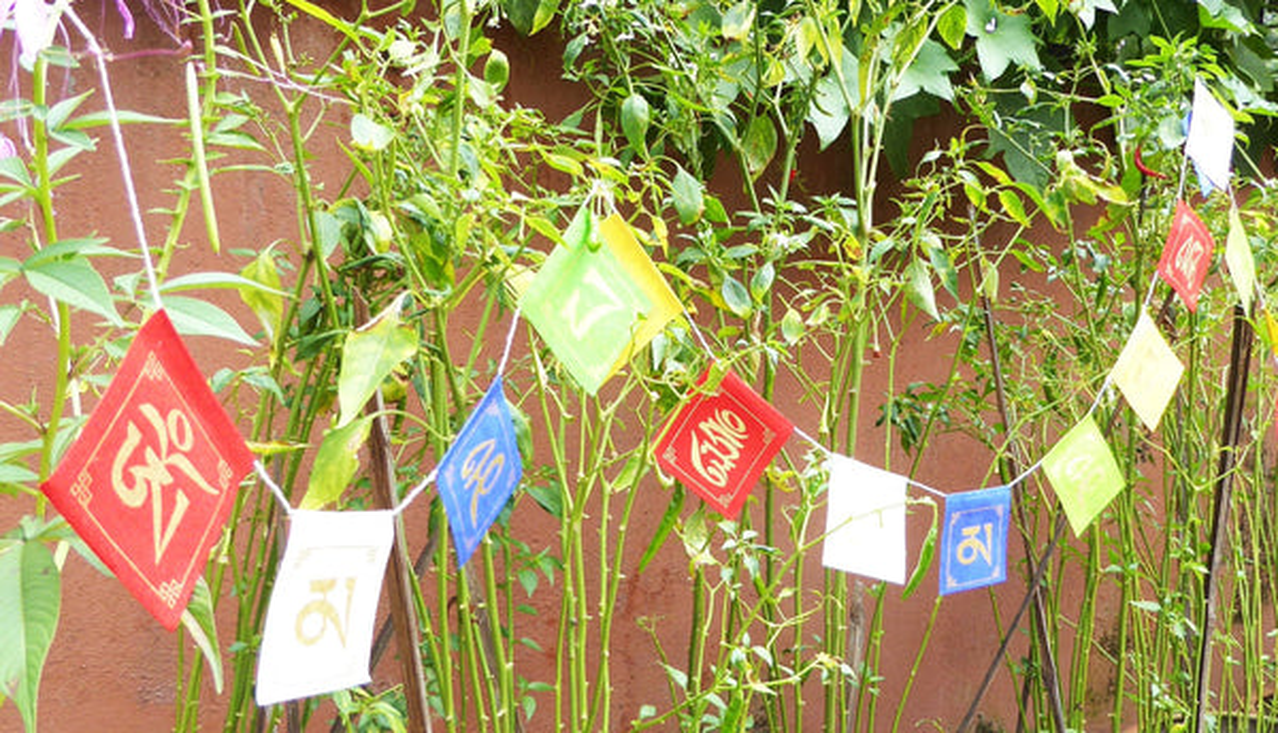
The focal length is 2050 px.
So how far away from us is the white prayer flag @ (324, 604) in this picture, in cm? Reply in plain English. The range from the camera to the white prayer flag @ (324, 604) is 113 cm.
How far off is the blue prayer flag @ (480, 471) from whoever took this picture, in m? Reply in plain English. Along the camera's viewing axis, the blue prayer flag @ (480, 471) is 1.24 m out.
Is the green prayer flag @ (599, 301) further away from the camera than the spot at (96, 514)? yes
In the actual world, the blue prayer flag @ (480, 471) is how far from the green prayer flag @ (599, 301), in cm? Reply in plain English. Measured point to point, the blue prayer flag @ (480, 471) and the green prayer flag @ (599, 301) are 14 cm apart.
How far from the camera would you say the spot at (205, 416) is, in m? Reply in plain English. The spot at (205, 416) has a depth from the camera of 1.05 m.
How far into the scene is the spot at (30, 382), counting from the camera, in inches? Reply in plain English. Looking through the camera, the spot at (30, 382) is about 67 in away.
